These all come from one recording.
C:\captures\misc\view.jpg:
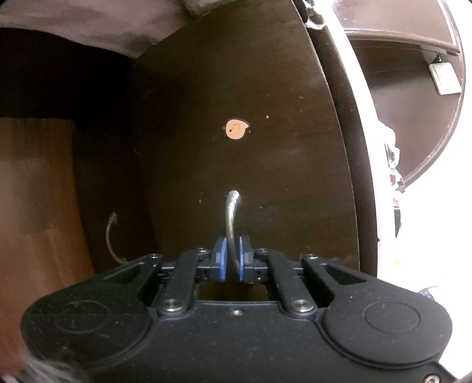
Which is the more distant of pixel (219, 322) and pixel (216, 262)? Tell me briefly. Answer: Pixel (216, 262).
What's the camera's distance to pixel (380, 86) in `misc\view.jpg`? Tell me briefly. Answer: Roughly 0.419m.
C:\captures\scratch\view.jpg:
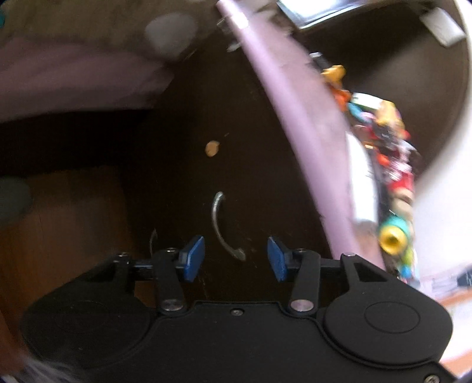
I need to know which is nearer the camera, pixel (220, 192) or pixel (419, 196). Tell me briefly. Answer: Should be pixel (220, 192).
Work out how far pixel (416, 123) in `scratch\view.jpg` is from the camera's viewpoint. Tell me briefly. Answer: Somewhere near 0.324m.
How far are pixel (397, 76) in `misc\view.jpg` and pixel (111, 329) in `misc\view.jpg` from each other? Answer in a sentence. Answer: My estimate is 0.645m.
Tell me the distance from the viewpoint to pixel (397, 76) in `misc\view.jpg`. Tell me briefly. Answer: Approximately 0.387m.
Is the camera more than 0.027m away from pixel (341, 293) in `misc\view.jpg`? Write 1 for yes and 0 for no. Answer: 1
